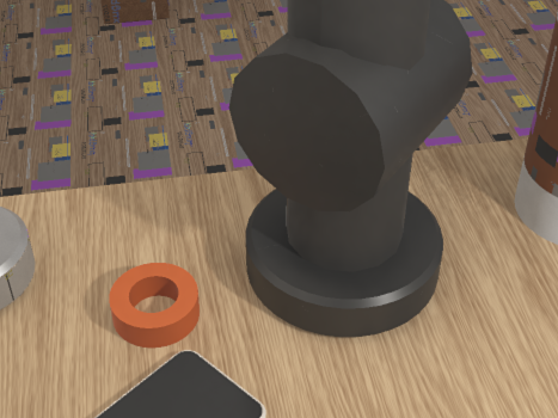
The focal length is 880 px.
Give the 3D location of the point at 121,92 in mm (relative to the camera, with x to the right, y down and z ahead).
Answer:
(-425, -314, 2345)

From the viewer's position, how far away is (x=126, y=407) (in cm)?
51.1

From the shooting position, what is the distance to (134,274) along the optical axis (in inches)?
22.68

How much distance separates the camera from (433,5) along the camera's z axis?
0.498 m

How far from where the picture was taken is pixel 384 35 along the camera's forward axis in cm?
44.3

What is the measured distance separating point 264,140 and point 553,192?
22.5cm

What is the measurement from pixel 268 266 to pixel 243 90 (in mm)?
129

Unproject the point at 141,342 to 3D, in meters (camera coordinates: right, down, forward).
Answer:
(-0.086, 0.084, 0.552)

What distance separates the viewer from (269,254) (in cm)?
56.7

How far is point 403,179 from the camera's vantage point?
0.526 metres

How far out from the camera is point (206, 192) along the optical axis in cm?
66.6

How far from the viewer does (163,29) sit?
259.3 cm

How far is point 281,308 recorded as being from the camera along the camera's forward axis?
22.09 inches

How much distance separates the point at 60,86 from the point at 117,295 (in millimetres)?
1910

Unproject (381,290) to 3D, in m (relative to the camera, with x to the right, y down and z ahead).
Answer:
(0.063, 0.051, 0.544)
